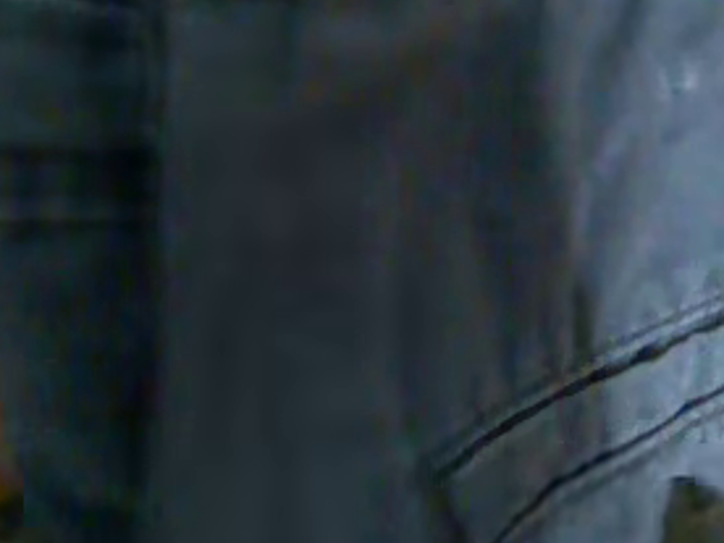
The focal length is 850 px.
- What's the camera depth reading for point (x=17, y=536) in centimetres? Number only.
= 8.3
- Where along the depth axis is point (x=242, y=121), counting from the camera in centimetres? Number only.
= 9.7
- Given 6 centimeters, is point (x=268, y=258) nearer the camera than that?
= no
- How far does the camera sit from point (x=98, y=32) in centimetres? Number only.
= 9.2
- Say how far point (x=242, y=121) is from point (x=98, y=32). In centimetres, please. Number only.
= 1.8
- Find the distance between point (x=305, y=48) and the camera. In centimetres, please. Number only.
= 9.9
- What distance is point (x=56, y=300) from the camera at in centimetres? Number only.
= 9.3
